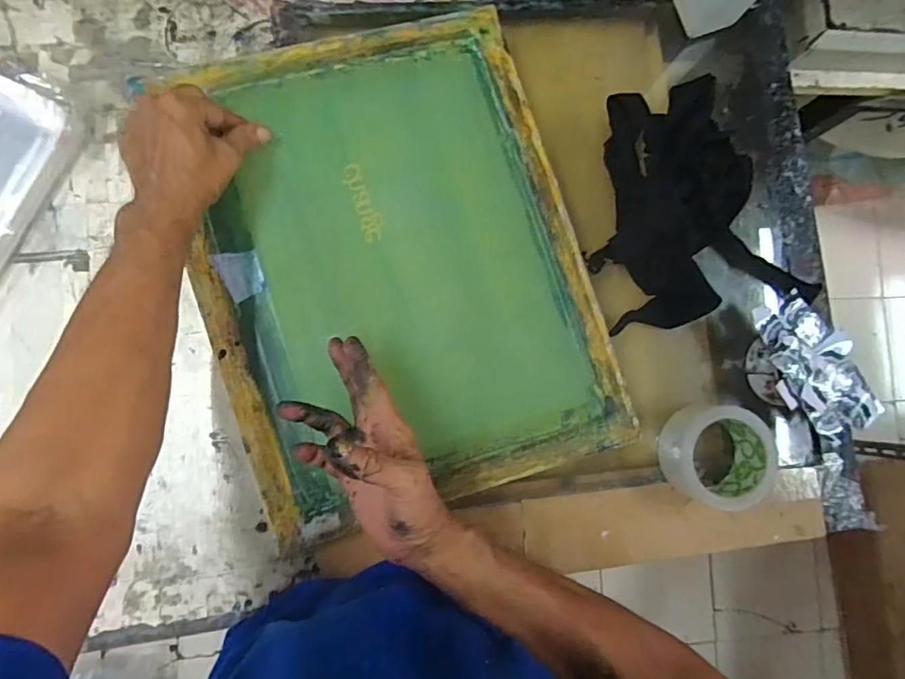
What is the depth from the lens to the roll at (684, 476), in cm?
52.5
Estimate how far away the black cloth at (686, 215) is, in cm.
54.8
